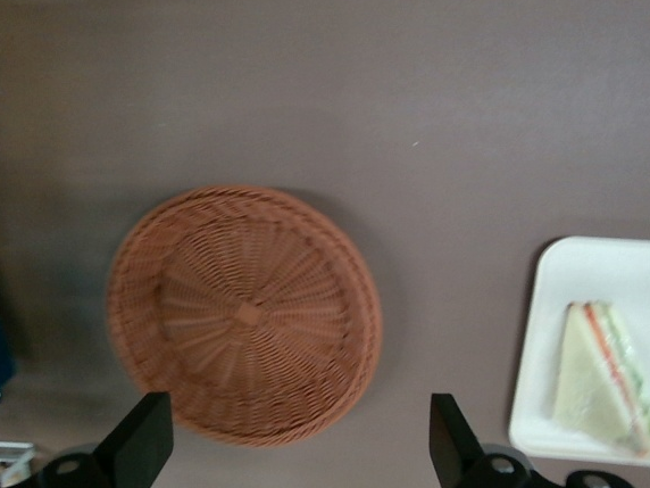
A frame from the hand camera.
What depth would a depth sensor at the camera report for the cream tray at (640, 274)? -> Close to 45.6 cm.
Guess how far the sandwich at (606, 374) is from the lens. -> 48.3 cm or so.
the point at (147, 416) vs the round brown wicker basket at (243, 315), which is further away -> The round brown wicker basket at (243, 315) sits farther back.
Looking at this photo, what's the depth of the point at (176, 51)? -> About 45.9 cm.
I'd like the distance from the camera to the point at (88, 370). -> About 55.7 cm from the camera.
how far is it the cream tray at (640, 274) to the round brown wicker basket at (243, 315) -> Best guess: 43.4 cm.
